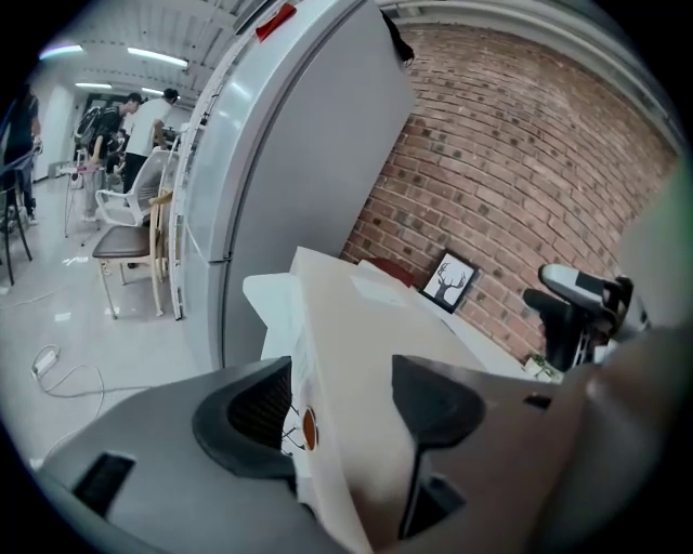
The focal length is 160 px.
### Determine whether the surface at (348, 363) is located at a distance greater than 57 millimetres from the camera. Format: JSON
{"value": true}

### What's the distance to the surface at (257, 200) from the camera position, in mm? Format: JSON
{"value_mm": 321}

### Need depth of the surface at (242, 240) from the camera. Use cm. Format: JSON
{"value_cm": 34.7}

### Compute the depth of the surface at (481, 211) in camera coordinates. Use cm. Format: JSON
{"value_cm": 49.9}

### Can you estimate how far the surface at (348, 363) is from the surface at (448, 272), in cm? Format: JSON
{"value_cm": 61.2}

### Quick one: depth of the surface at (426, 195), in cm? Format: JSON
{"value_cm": 60.2}

